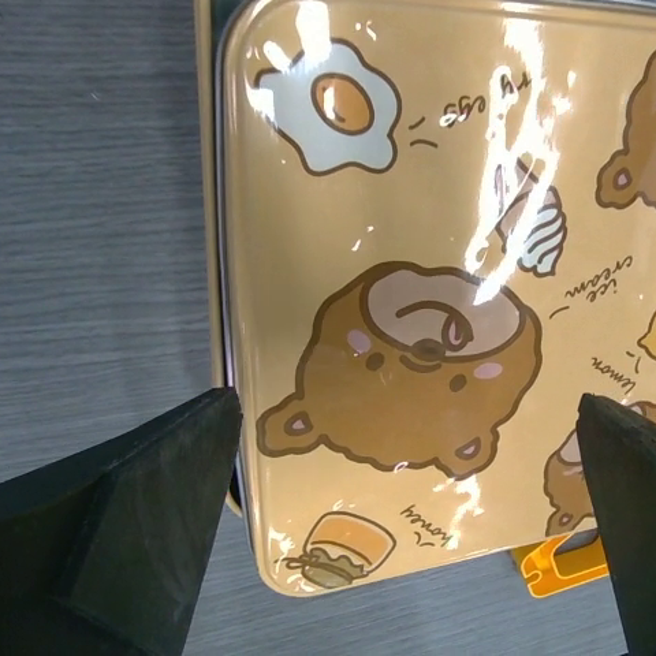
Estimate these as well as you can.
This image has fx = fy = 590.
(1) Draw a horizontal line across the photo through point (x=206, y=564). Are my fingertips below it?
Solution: no
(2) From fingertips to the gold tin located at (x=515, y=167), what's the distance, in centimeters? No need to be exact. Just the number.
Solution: 7
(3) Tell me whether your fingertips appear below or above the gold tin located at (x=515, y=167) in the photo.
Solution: below
